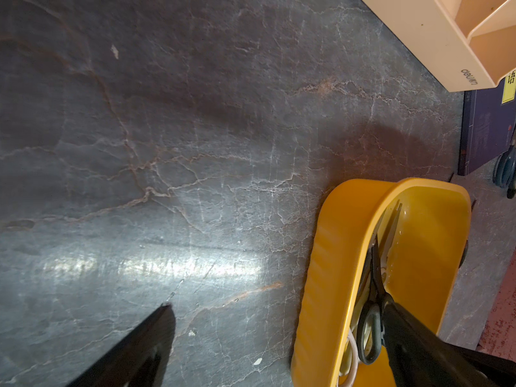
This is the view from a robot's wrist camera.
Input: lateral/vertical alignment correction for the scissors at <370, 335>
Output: Correction is 102 millimetres to the right and 155 millimetres down.
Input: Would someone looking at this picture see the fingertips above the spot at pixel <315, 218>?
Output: No.
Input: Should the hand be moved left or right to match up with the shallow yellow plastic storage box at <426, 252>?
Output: Right, no doubt.
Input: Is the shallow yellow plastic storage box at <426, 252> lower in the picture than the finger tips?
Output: No.
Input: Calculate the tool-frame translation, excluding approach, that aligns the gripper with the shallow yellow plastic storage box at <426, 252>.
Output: In gripper coordinates, pointing the fingers straight at the shallow yellow plastic storage box at <426, 252> calls for a shift of 171 millimetres to the right and 84 millimetres down.
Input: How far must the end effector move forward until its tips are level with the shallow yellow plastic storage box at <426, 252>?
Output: Approximately 133 millimetres.
